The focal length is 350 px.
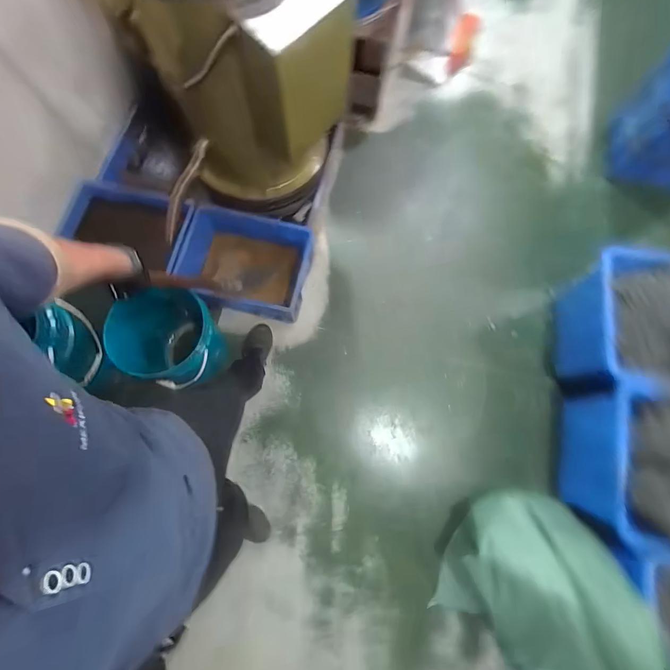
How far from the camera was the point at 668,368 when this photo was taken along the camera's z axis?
40.51 inches

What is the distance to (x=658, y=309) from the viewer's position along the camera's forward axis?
108.0 centimetres

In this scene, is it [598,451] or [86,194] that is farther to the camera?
[86,194]

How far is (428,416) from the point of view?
132.8 centimetres

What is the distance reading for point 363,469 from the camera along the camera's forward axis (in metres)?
1.290

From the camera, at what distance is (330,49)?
2.712ft

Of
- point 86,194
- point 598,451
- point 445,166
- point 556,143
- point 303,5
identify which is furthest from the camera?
point 556,143

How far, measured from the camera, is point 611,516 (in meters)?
0.979

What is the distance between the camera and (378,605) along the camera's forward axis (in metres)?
1.166

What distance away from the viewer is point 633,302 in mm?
1128

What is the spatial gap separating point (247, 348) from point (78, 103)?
36.23 inches

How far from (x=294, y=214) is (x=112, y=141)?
0.679 m

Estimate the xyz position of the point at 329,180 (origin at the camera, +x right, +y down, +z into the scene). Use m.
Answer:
(-0.024, -0.665, 1.496)

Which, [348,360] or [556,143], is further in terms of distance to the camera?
[556,143]

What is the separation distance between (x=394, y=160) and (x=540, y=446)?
1322 millimetres

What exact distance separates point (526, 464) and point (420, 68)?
6.278 feet

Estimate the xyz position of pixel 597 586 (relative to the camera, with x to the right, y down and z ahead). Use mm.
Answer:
(686, 659, 913)

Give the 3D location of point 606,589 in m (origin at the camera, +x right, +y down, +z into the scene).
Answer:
(0.702, 0.658, 0.904)

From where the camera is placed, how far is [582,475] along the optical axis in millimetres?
1065

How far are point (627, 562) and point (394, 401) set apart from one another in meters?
0.773

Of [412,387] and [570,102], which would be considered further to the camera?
[570,102]

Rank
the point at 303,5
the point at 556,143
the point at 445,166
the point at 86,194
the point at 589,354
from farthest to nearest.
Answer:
the point at 556,143, the point at 445,166, the point at 86,194, the point at 589,354, the point at 303,5

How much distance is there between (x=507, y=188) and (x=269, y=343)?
1195mm
